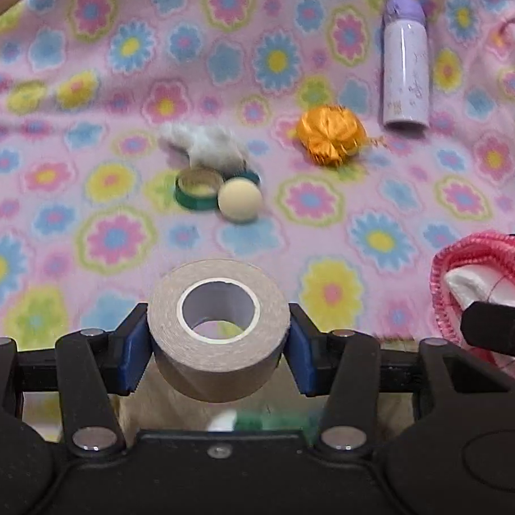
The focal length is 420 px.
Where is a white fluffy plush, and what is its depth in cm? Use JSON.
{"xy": [209, 146], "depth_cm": 40.0}
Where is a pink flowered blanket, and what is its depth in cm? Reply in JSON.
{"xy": [4, 197], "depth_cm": 37.6}
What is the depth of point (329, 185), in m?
0.428
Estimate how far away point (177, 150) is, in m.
0.470
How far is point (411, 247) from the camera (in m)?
0.356
